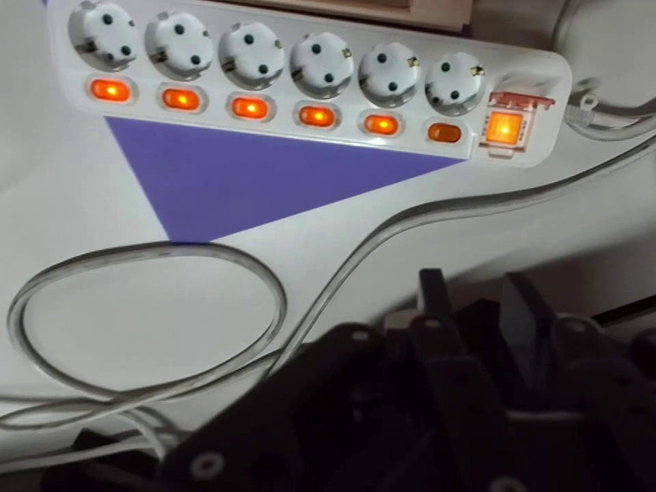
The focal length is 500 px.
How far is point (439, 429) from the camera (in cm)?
8.8
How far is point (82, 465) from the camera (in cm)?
46.8
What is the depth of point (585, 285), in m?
0.438
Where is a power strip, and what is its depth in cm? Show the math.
Location: (141, 50)
Edges: (52, 45), (565, 110)
Apparent span = √((565 - 52)² + (110 - 45)²) = 517 px
Physical span ≈ 31.4 cm
Depth = focal length · physical span / apparent span = 500 · 31.4 / 517 = 30.4 cm
